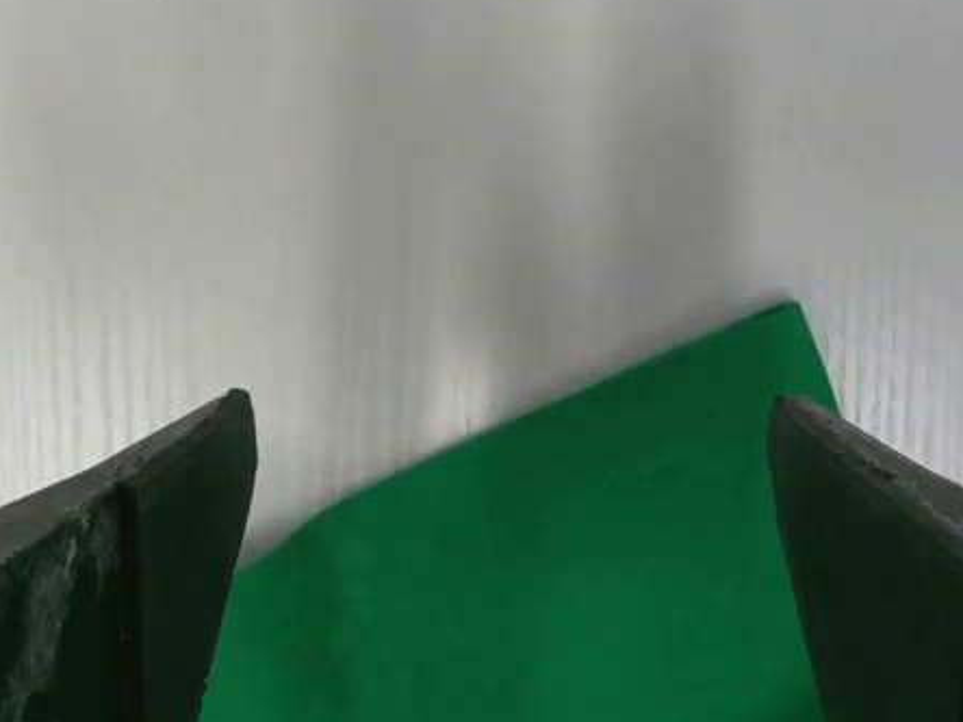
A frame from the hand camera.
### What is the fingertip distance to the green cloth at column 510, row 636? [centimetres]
7.0

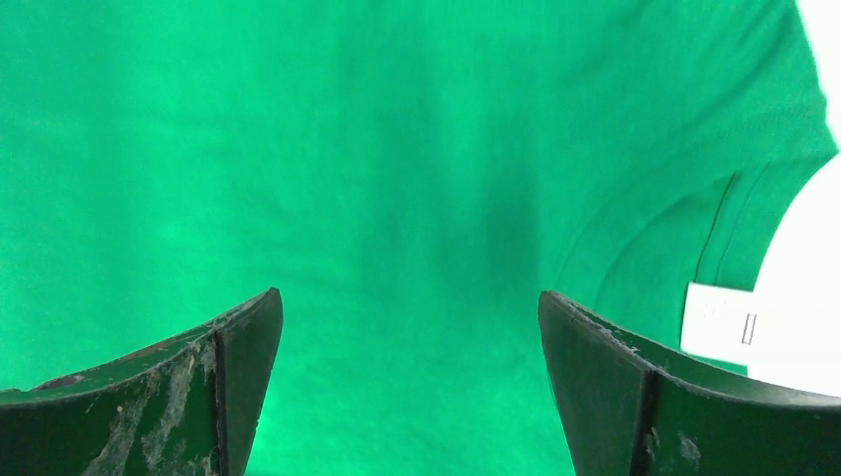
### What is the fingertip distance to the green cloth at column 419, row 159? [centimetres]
8.7

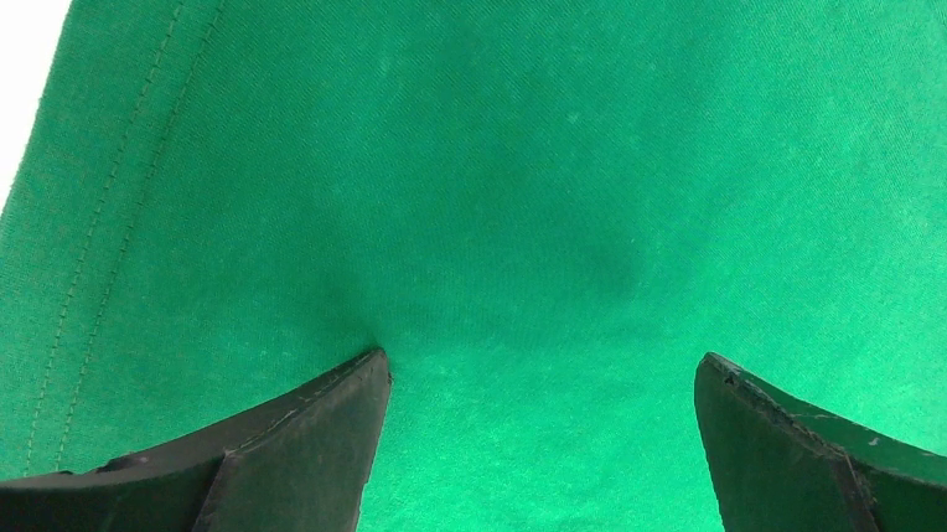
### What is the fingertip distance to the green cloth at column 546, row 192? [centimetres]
4.8

